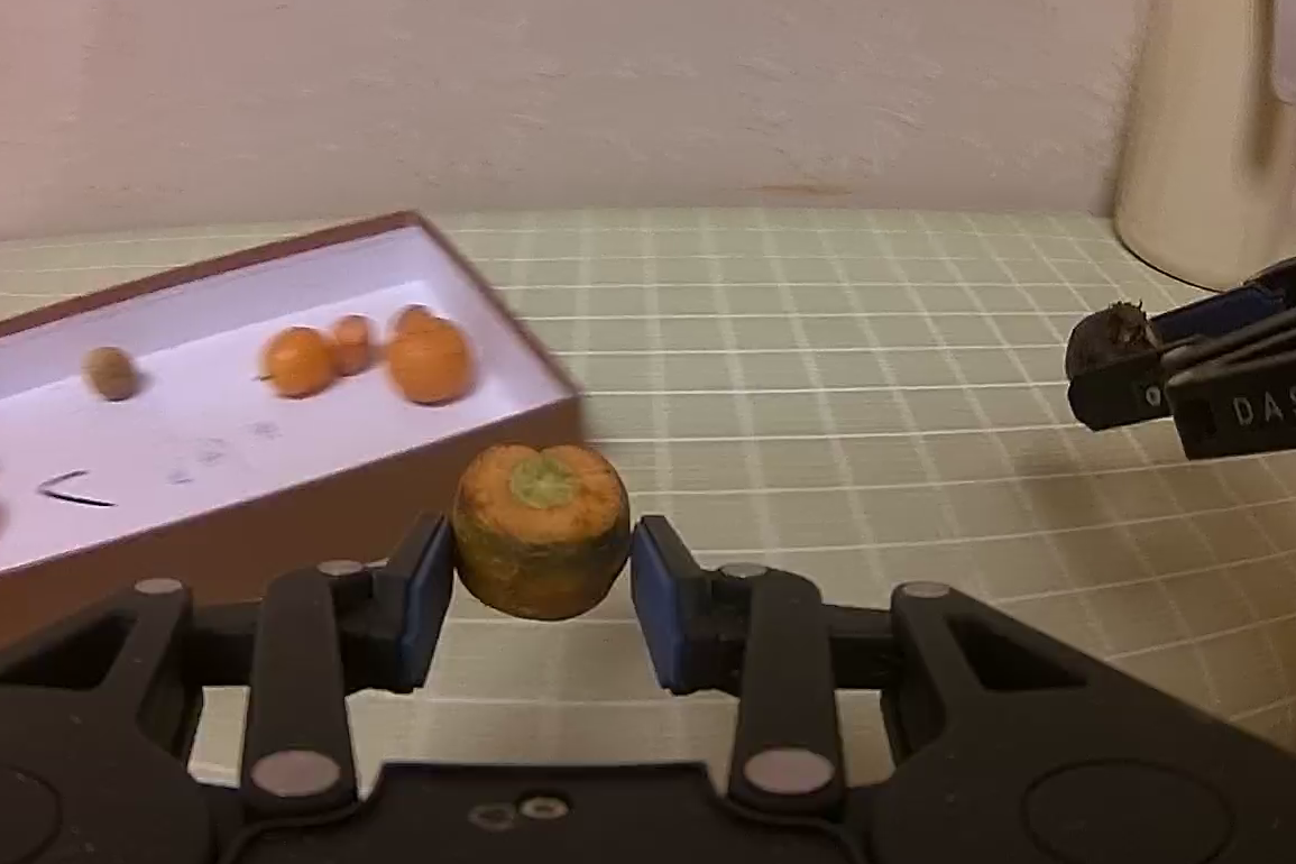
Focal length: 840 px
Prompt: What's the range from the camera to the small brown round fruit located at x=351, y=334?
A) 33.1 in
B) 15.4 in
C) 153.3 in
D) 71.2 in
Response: B

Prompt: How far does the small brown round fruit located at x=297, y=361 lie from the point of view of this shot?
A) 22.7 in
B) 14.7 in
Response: B

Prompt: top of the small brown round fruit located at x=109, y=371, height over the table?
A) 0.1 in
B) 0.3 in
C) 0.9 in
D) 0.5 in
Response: C

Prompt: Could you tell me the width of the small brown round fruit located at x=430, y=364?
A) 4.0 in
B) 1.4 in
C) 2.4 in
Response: B

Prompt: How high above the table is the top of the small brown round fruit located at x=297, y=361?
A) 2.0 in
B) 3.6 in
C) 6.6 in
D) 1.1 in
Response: D

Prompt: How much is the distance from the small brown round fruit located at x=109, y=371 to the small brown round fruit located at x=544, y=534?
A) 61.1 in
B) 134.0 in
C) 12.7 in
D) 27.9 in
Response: C

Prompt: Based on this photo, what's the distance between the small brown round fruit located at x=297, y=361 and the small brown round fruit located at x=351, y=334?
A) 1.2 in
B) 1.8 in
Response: A

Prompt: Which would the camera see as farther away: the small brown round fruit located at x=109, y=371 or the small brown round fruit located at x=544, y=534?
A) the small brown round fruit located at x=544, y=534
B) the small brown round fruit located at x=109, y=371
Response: B

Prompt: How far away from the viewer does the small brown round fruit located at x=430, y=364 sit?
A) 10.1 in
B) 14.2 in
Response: B

